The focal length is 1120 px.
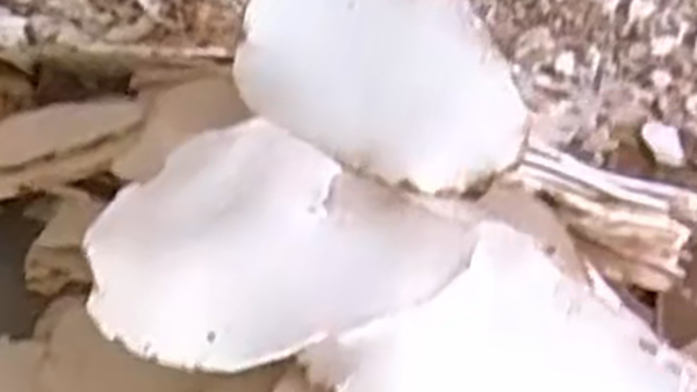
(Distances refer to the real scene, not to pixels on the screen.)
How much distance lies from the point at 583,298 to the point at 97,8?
0.547 metres

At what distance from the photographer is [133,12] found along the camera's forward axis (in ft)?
3.054

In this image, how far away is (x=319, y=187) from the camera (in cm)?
56.9

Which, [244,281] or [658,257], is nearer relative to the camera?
[244,281]

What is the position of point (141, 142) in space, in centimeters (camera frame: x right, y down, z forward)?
(-11.6, -3.0, 62.2)

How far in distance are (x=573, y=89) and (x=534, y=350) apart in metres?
0.399

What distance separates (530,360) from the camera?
512 millimetres

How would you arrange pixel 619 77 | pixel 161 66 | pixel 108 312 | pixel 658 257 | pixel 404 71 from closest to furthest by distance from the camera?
pixel 108 312, pixel 404 71, pixel 658 257, pixel 161 66, pixel 619 77

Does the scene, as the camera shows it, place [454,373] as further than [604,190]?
No

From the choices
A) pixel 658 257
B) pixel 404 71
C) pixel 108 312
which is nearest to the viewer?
pixel 108 312

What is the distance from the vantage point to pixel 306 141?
593mm

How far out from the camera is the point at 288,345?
49.6 centimetres

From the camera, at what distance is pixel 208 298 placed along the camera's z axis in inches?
19.92

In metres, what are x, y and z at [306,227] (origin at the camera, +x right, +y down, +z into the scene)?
(-0.020, 0.015, 0.542)

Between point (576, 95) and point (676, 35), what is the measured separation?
12.0 cm

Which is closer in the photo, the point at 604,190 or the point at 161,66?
the point at 604,190

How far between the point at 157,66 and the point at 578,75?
0.341 m

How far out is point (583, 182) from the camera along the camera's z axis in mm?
637

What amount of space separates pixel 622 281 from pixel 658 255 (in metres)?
0.041

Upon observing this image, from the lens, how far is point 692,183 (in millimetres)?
820

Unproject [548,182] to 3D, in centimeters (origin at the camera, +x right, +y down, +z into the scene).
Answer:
(11.2, -0.8, 63.9)

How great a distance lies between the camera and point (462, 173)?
1.958ft

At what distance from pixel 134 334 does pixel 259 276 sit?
0.065 meters
